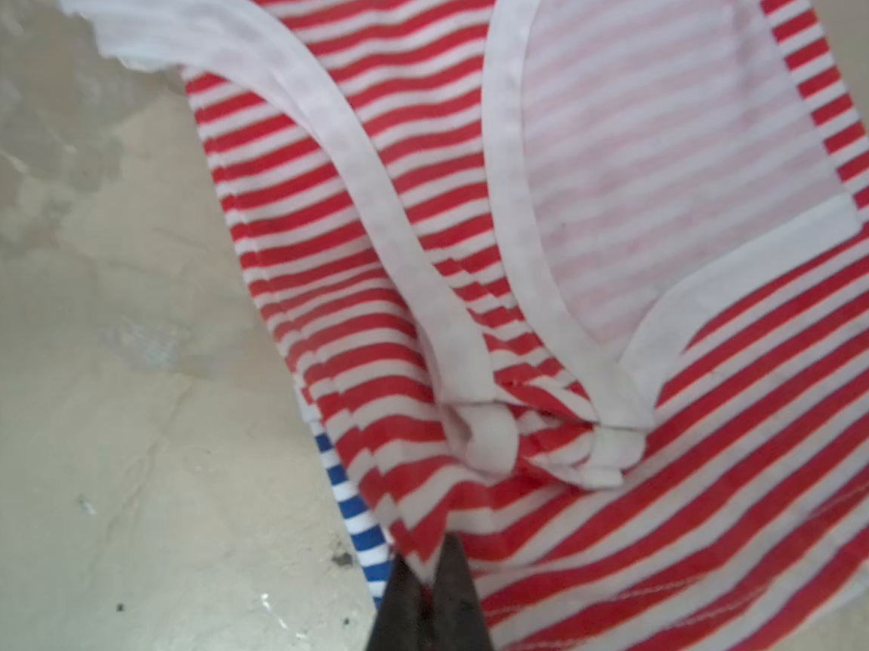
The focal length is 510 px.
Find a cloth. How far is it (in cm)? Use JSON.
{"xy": [686, 398], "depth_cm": 15.2}
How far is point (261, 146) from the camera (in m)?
0.149
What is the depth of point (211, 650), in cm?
15.1
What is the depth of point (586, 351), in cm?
15.0
